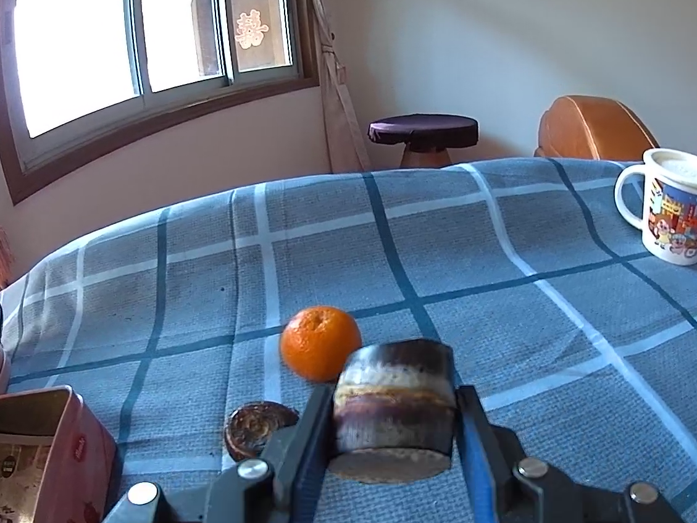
> How far do you reckon the checked desk near (528, 323) is from the tangerine near (321, 341)?
About 14 centimetres
> the dark sugarcane chunk near (394, 409), width
About 4 centimetres
